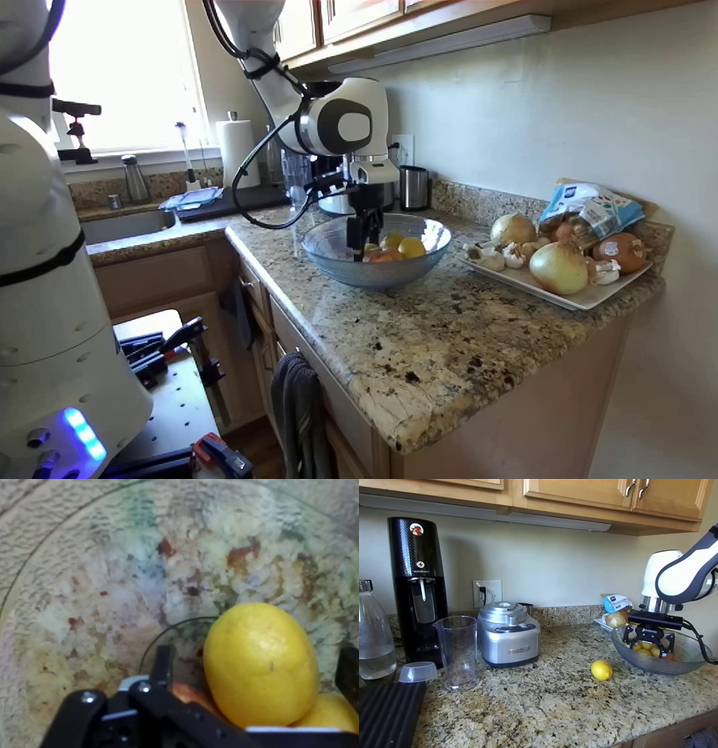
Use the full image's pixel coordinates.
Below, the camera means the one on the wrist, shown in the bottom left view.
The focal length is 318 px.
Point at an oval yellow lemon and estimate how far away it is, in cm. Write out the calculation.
Pixel: (260, 663)
Edges: (203, 668), (316, 661)
Size in the image = √((316 - 203)² + (668 - 661)²) = 113 px
Physical size ≈ 5.8 cm
Depth = focal length · physical size / size in the image = 318 · 5.8 / 113 = 16.3 cm
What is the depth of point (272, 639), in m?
0.153
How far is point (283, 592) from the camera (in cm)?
18.2
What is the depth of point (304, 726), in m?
0.160
